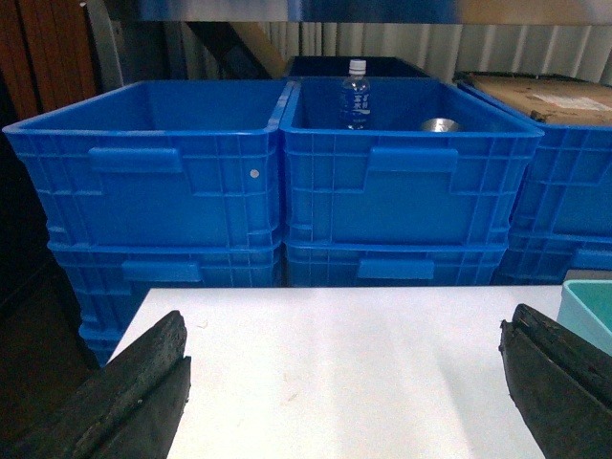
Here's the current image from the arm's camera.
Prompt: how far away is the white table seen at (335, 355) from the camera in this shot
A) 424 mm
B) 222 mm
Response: A

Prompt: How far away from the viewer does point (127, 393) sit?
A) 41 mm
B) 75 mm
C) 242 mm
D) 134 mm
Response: B

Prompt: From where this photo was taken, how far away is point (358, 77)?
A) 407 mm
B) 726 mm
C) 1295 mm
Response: B

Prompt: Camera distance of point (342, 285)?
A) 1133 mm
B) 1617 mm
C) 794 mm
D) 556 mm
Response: D

